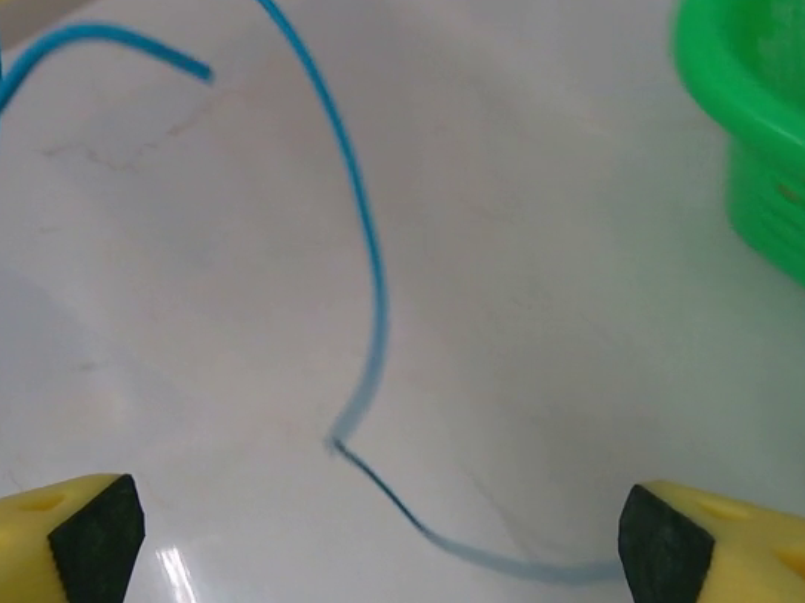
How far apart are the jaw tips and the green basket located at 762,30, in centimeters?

21.4

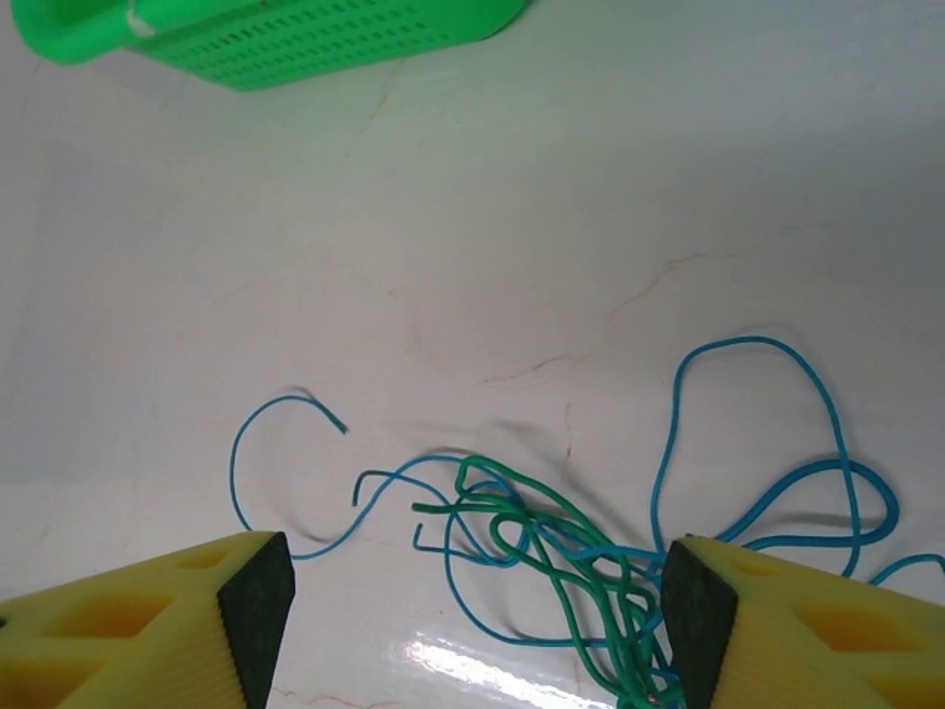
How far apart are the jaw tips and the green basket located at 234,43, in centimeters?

25.2

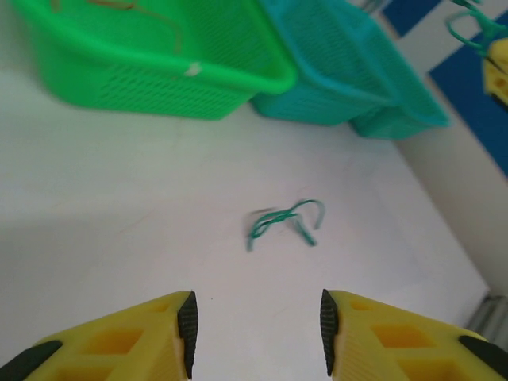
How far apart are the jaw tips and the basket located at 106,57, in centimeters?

18.3

